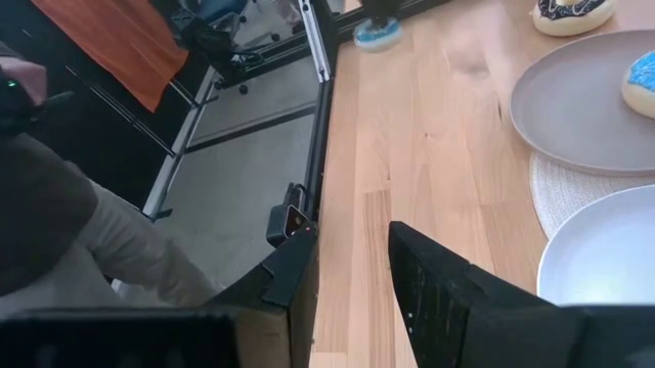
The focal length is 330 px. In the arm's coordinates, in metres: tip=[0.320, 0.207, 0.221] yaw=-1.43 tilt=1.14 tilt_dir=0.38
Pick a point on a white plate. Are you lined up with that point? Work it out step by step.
White plate: at (597, 266)
Where the gripper would land if lowered vertically: below the picture
Gap right in the picture ≈ 0.114 m
Gap up in the picture ≈ 0.066 m
Picture right, in the arm's axes = (cos(yaw), sin(yaw)) = (cos(-1.43), sin(-1.43)) = (0.140, -0.990)
Picture up, in the arm's axes = (-sin(yaw), cos(yaw)) = (0.990, 0.140)
Move = gap right · picture right + gap up · picture up = 0.114 · (0.140, -0.990) + 0.066 · (0.990, 0.140) = (0.081, -0.104) m
New position = tip + move = (0.320, 0.207) + (0.081, -0.104) = (0.401, 0.103) m
Distance to move = √(0.081² + (-0.104)²) = 0.132 m
Lined up (within 0.02 m)? 0.132 ≥ 0.02, so no
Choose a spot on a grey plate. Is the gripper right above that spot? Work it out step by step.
Grey plate: at (576, 122)
Where the gripper would land if lowered vertically: below the picture
Gap right in the picture ≈ 0.165 m
Gap up in the picture ≈ 0.215 m
Picture right, in the arm's axes = (cos(yaw), sin(yaw)) = (cos(-1.43), sin(-1.43)) = (0.140, -0.990)
Picture up, in the arm's axes = (-sin(yaw), cos(yaw)) = (0.990, 0.140)
Move = gap right · picture right + gap up · picture up = 0.165 · (0.140, -0.990) + 0.215 · (0.990, 0.140) = (0.236, -0.133) m
New position = tip + move = (0.320, 0.207) + (0.236, -0.133) = (0.556, 0.074) m
Distance to move = √(0.236² + (-0.133)²) = 0.271 m
Lined up (within 0.02 m)? 0.271 ≥ 0.02, so no
